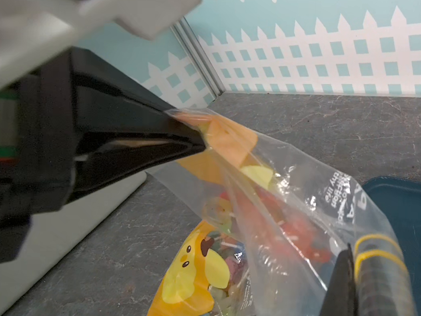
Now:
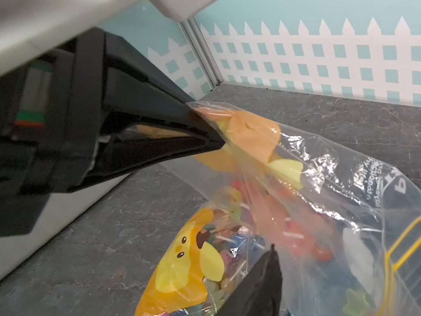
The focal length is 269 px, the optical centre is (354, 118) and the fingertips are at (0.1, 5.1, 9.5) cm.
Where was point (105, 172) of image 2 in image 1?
[87, 186]
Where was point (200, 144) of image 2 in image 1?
[182, 149]
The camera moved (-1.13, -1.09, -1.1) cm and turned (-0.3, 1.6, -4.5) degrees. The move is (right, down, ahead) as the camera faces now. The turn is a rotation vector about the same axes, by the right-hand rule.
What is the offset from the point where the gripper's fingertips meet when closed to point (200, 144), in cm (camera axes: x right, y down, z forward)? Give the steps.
In image 1: (182, 149)
Lens distortion: small
With the camera's turn undone = (182, 149) rotated by (0.3, -1.6, 4.5) degrees = (169, 134)
Disparity in x = 169 - 200 = -31 px
Pixels from centre = 169 - 354 = -185 px
Depth = (focal length * move right - pixels from centre * move ahead) / disparity = (269 * (-1.13) - (-185) * (-1.1)) / (-31) = (-303.97 - 203.5) / (-31) = -507.47 / (-31) = 16.4 cm
Right of the camera = (x - centre x) * depth / focal length = (200 - 354) * 16.4 / 269 = -9.4 cm
Down from the camera = (y - centre y) * depth / focal length = (144 - 118) * 16.4 / 269 = 1.6 cm
Offset = (right, down, depth) - fingertips = (-9.4, 1.6, 16.4) - (0.1, 5.1, 9.5) = (-9.5, -3.5, 6.9) cm
Between the fingers? no
